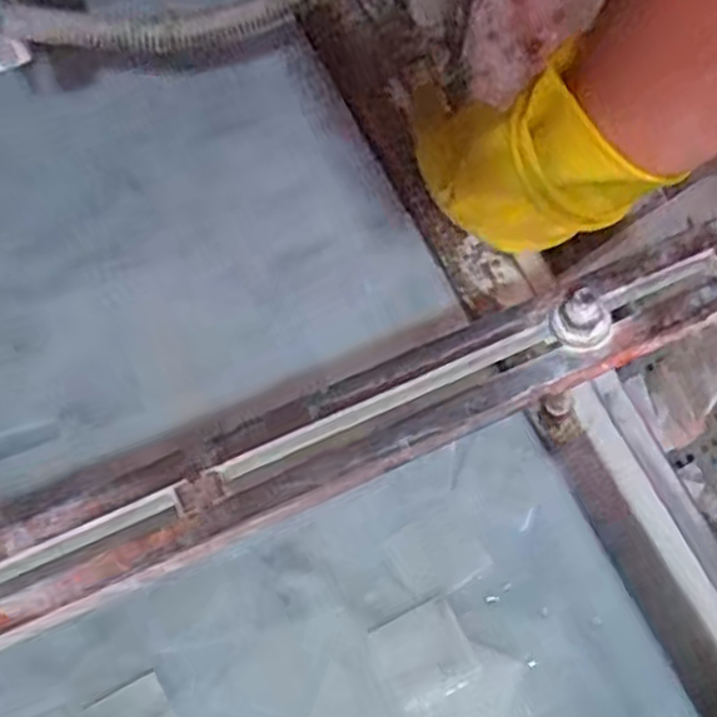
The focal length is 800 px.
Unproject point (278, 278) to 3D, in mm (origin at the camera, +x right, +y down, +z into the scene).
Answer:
(-50, -51, 571)

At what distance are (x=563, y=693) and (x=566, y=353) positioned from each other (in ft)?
0.646

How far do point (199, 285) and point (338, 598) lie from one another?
23.5cm

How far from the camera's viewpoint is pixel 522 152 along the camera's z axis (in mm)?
459

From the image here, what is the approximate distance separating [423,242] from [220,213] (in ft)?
0.479

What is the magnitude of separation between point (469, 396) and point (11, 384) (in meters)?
0.324

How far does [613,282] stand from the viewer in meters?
0.395

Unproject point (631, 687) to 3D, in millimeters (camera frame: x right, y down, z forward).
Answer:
(155, 188, 418)

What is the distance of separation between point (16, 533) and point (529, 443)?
0.284m

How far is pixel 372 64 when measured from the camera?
655mm

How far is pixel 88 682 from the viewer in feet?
1.506

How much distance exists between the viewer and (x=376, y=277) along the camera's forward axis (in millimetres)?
561

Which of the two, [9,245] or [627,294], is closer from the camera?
[627,294]

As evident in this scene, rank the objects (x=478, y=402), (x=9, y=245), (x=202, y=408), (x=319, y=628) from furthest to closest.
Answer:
(x=9, y=245) → (x=202, y=408) → (x=319, y=628) → (x=478, y=402)

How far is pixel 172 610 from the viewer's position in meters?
0.472

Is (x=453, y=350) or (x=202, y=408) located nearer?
(x=453, y=350)

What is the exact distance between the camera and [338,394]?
39.1 centimetres

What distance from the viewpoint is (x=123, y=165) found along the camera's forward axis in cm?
63.5

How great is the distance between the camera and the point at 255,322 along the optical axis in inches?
21.84

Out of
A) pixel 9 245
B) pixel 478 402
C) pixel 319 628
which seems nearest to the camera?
pixel 478 402

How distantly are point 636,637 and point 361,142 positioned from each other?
399 mm

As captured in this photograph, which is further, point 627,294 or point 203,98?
point 203,98

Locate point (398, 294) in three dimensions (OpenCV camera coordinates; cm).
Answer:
(3.0, -4.0, 55.1)
